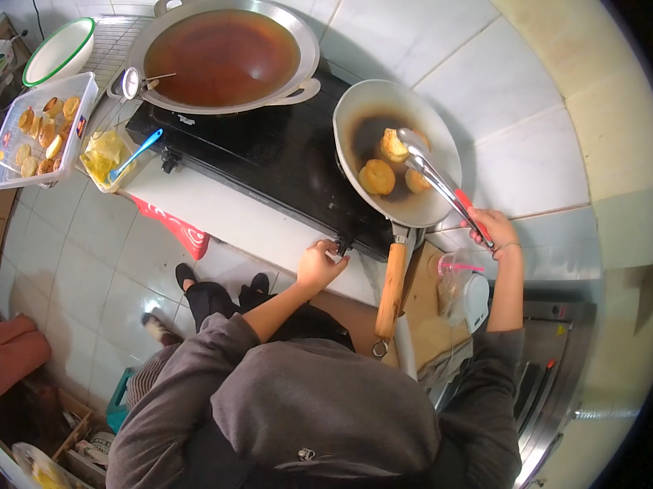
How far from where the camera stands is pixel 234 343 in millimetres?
294

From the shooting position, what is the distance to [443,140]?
0.490 m

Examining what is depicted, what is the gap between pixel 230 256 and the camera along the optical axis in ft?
3.764

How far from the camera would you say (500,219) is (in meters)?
0.349

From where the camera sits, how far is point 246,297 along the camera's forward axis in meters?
1.117

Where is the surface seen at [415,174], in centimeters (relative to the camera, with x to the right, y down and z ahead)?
(18.5, -14.1, 48.1)

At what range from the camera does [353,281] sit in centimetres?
59.3

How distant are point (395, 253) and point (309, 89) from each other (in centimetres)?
29.2

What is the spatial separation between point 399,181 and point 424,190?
0.219ft

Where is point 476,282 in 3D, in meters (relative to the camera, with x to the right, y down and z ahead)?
(0.489, 0.122, 0.701)

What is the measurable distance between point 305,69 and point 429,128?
0.308m

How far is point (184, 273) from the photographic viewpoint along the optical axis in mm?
1055

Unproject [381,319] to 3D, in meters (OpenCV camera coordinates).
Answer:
(0.086, 0.114, 0.368)

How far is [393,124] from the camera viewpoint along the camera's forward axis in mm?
493

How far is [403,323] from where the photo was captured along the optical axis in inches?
23.45

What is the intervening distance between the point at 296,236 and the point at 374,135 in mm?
274

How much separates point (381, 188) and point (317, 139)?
194mm

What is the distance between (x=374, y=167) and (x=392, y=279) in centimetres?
20.4
